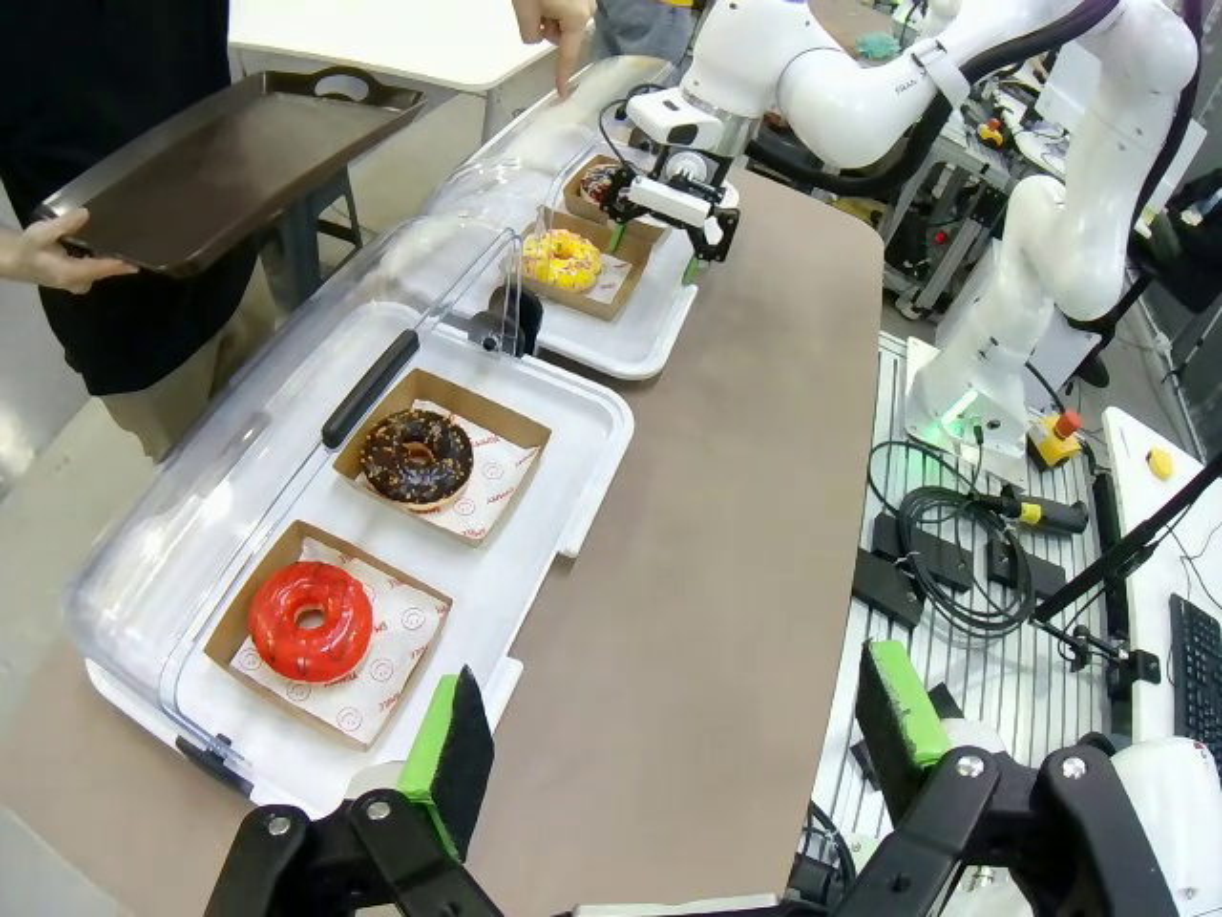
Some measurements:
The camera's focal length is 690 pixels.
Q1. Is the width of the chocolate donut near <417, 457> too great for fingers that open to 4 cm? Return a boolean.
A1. True

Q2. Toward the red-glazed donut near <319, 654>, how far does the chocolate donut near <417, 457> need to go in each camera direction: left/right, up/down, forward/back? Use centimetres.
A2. Left by 4.1 cm; down by 13.7 cm; back by 11.9 cm

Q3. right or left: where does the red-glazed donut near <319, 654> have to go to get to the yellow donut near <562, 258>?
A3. Right

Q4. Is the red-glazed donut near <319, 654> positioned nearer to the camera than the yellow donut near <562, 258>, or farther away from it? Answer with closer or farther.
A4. Closer

